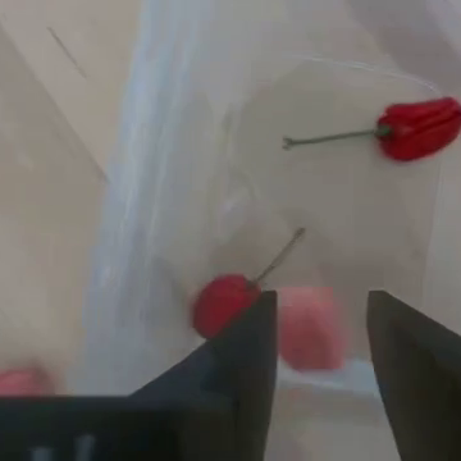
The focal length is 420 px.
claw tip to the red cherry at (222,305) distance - 2 in.
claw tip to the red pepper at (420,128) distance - 3 in.
